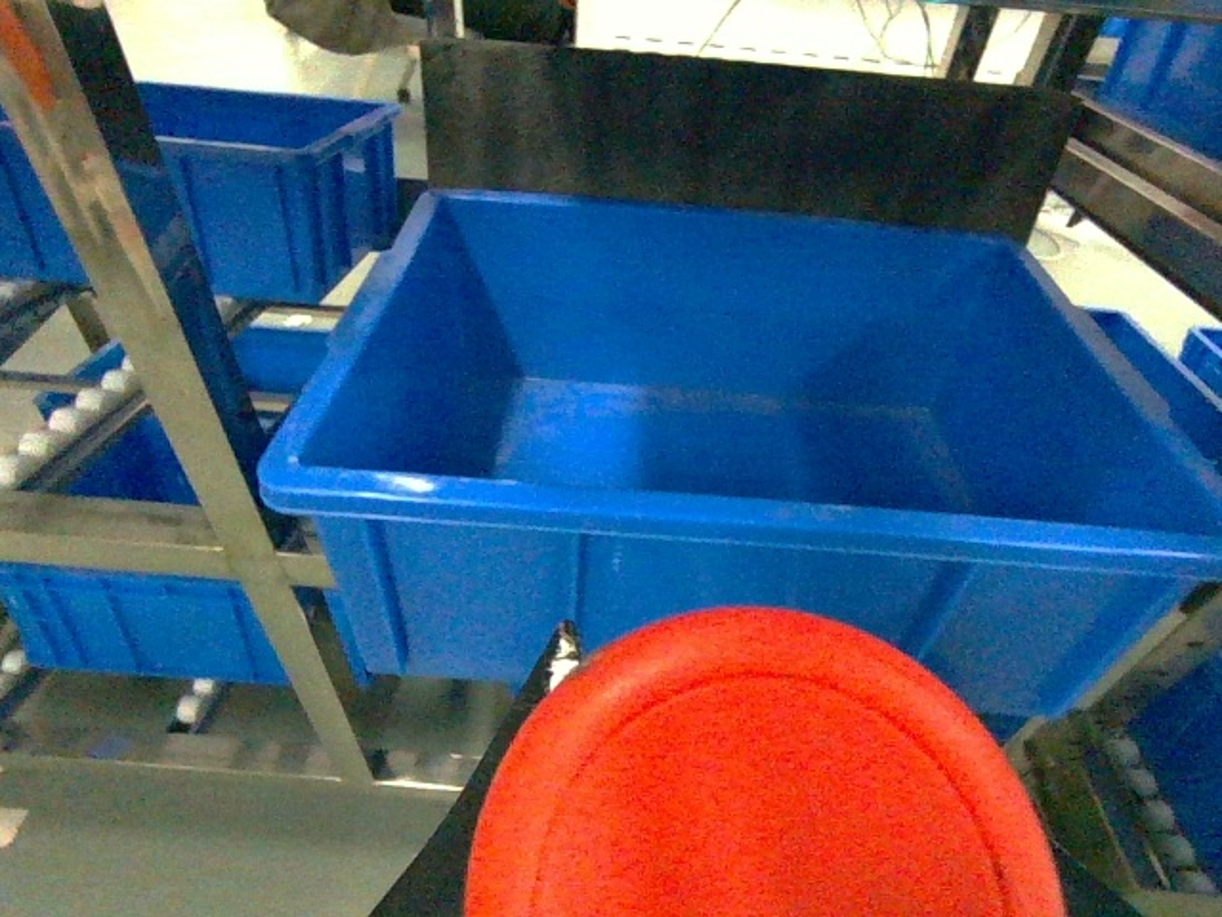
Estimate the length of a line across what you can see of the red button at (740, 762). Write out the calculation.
True span ≈ 4.4 cm
Edges: (501, 762), (1007, 762)
Span in pixels = 1007 − 501 = 506 px
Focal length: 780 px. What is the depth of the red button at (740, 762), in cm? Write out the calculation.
Depth = focal length × true span / span in pixels = 780 × 4.4 / 506 = 6.8 cm
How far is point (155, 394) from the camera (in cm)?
42.2
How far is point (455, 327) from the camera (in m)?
0.59
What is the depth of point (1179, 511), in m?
0.40
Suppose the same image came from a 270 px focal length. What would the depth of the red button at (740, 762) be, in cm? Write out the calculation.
Depth = focal length × true span / span in pixels = 270 × 4.4 / 506 = 2.3 cm
